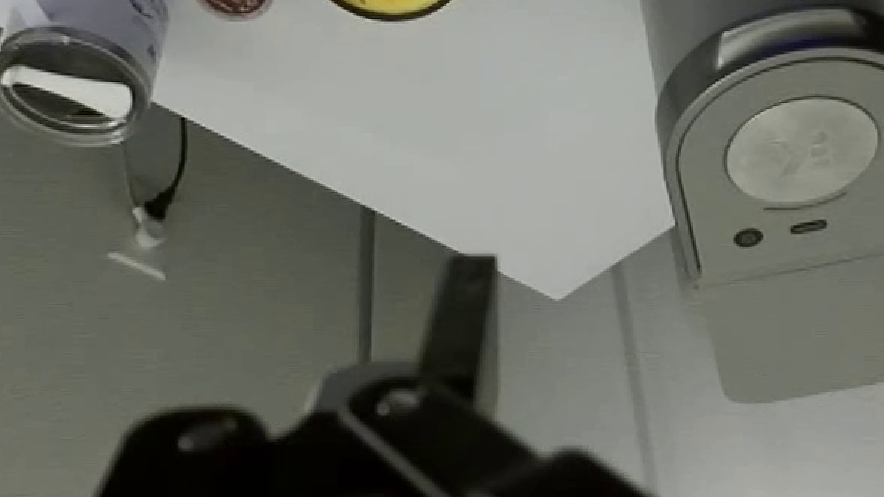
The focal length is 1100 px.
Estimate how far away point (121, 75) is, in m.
0.660
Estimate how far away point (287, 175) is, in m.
1.416
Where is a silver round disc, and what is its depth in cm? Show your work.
Position in the image: (802, 148)
Edge pixels: (727, 151), (875, 151)
Span in the image = 875 - 727 = 148 px
Real span ≈ 6.1 cm
Depth = focal length * real span / span in the image = 1100 * 6.1 / 148 = 45.3 cm
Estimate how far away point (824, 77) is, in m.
0.416
